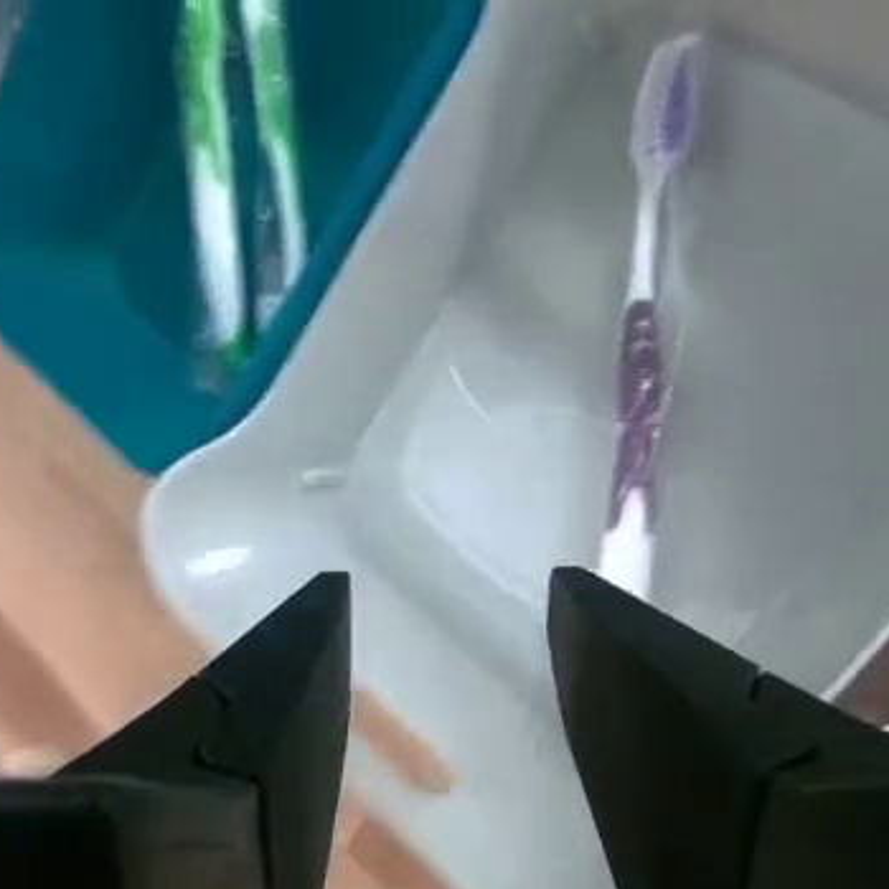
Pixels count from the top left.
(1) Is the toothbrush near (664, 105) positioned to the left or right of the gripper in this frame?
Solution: Right
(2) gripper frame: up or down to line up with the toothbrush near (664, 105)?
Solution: Up
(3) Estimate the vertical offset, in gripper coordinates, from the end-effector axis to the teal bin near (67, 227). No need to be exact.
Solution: 3 centimetres up
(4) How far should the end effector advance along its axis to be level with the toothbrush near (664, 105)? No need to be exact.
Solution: 13 centimetres
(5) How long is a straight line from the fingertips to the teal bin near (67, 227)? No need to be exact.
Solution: 24 centimetres
